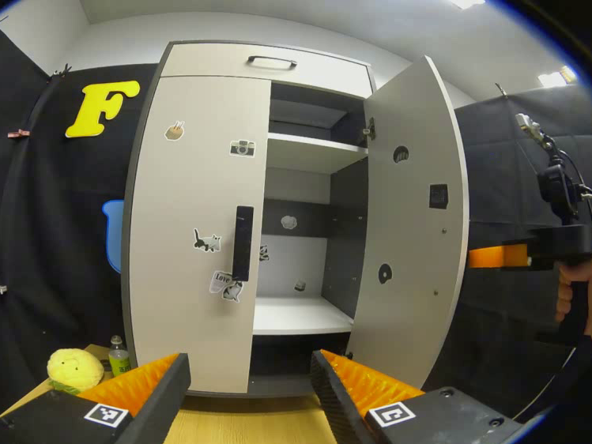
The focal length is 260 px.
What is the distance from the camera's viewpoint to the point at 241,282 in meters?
0.460

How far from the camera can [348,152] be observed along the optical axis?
0.577 m

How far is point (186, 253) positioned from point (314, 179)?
520 mm

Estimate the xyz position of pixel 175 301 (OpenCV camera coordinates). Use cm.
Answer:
(-22.9, 17.6, 42.8)

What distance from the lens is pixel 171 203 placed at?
43.1 cm

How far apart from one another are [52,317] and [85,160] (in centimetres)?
74.4

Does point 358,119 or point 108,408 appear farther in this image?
point 358,119

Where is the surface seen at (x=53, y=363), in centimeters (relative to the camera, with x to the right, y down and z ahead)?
(-64.8, 44.9, 33.9)

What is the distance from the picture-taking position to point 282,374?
0.578 meters

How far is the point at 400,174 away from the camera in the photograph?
17.25 inches

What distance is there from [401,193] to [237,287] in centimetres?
36.7

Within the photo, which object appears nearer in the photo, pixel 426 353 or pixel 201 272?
pixel 426 353

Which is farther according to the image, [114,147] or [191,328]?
[114,147]

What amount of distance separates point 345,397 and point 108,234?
92.4cm

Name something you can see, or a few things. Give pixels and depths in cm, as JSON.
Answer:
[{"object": "white shelf", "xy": [299, 317], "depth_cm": 59.0}, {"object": "tall grey double-door shoe cabinet", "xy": [265, 68], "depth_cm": 48.9}]

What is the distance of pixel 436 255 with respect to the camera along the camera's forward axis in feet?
1.099

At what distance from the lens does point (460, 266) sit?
0.288 meters

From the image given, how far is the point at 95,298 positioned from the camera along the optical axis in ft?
2.223
